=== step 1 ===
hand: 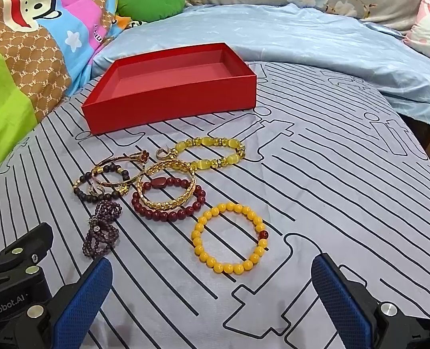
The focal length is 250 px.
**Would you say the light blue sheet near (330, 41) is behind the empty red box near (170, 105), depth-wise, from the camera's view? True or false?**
true

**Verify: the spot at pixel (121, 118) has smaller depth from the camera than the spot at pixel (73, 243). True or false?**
false

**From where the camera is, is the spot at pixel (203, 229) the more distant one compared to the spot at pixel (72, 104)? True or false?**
false

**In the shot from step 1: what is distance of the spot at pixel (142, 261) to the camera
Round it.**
18 centimetres

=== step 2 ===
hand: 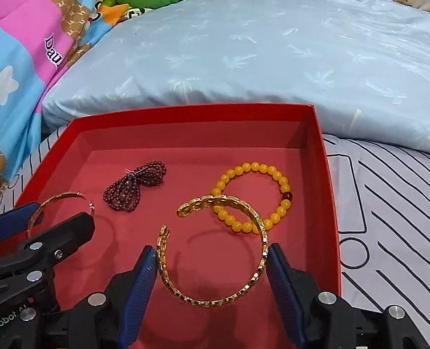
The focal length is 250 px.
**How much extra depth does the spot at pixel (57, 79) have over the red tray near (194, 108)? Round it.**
16 centimetres

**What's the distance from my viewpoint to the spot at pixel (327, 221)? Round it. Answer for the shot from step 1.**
20 centimetres

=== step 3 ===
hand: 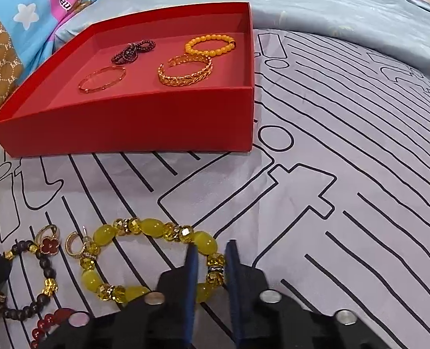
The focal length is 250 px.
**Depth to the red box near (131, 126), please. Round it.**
15 centimetres

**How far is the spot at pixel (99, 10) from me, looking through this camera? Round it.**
40 centimetres

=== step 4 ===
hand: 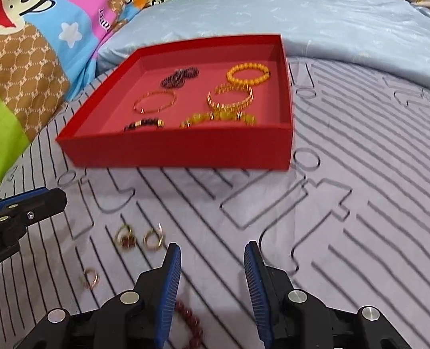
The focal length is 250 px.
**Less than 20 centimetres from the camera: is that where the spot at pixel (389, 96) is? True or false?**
false

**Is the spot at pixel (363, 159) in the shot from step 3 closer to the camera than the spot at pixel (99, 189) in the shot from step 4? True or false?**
true

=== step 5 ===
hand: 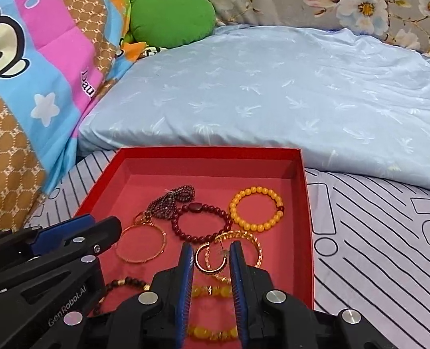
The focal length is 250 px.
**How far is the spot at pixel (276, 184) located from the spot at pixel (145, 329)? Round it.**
26 centimetres

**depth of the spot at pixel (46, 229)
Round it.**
13 centimetres

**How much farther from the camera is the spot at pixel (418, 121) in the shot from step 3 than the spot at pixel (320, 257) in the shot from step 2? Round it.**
5 centimetres

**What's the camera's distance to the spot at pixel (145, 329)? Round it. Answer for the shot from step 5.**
6 centimetres

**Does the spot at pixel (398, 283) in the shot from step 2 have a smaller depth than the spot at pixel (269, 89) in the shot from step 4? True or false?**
true

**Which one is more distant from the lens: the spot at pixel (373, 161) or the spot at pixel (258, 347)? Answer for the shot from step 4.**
the spot at pixel (373, 161)

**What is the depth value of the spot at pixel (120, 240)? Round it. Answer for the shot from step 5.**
26 centimetres

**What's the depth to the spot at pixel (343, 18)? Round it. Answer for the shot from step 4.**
42 centimetres

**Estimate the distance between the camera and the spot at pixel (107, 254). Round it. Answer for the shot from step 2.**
17 centimetres

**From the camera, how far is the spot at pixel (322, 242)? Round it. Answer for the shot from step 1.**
18 centimetres

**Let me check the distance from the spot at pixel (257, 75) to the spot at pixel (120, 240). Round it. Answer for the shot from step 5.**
42 centimetres

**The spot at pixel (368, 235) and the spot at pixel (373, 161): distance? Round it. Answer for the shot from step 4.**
8 centimetres

